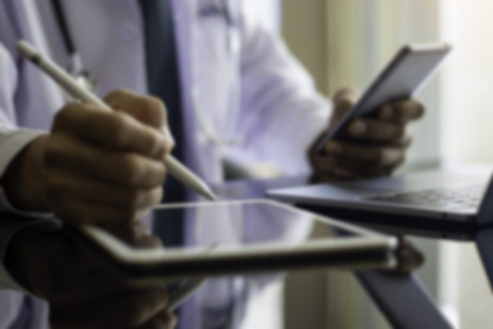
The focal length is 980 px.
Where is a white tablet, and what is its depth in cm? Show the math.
Pixel: (244, 243)
Endpoints: (69, 232), (395, 240)
Size in the image = sqrt((395 - 69)^2 + (240 - 232)^2) = 326 px
Physical size ≈ 24.0 cm
Depth = focal length * physical size / size in the image = 980 * 24.0 / 326 = 72.1 cm
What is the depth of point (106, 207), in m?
0.867
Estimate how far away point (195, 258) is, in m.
0.700
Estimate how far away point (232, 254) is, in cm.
70.4
